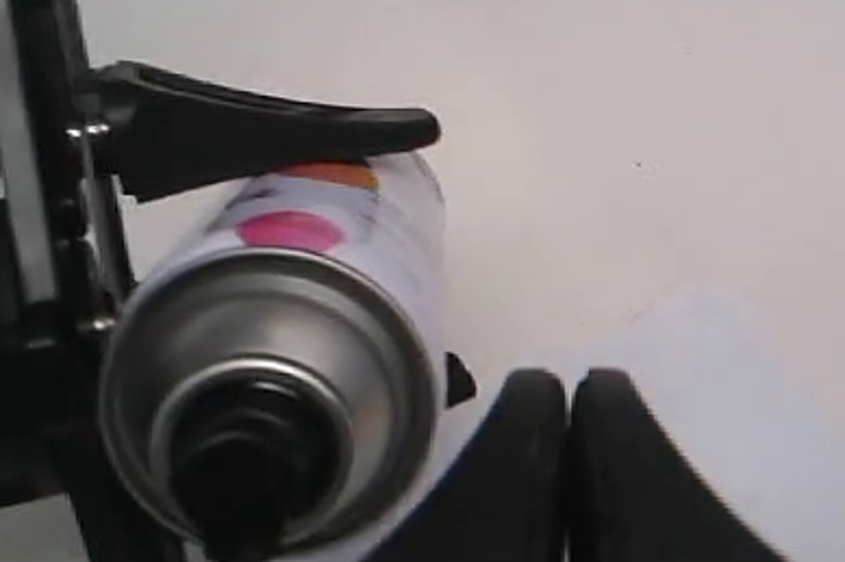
- Align with the spray can seen at (x=272, y=382): left or right?
= left
- how far do I still have to push forward to be even with the spray can seen at (x=272, y=382)
Use mm.
= 59
